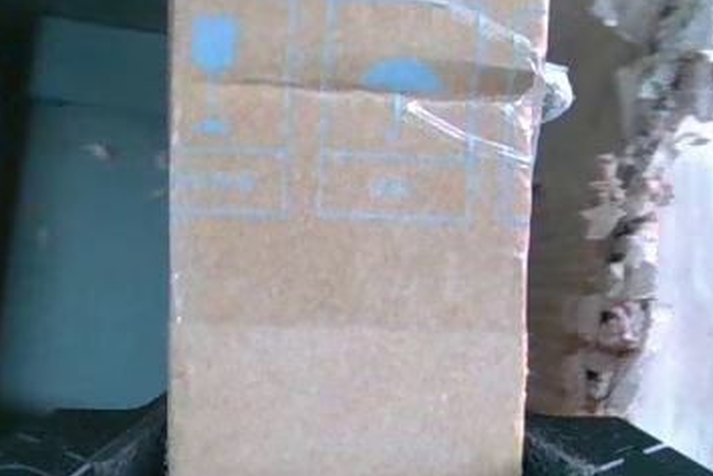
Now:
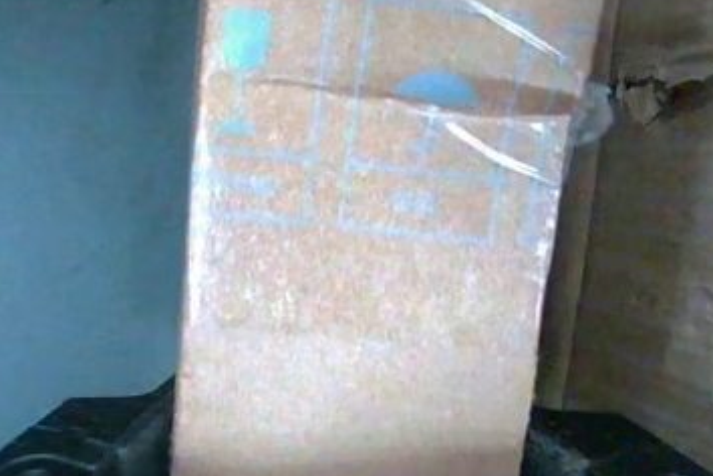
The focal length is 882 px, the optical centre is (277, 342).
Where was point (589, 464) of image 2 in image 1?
on the gripper
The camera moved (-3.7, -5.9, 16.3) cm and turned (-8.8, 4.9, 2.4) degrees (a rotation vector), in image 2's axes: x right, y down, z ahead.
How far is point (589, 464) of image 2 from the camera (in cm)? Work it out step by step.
In image 1: it moves with the camera, so can't triangulate
Depth by eye ≈ 12.1 cm
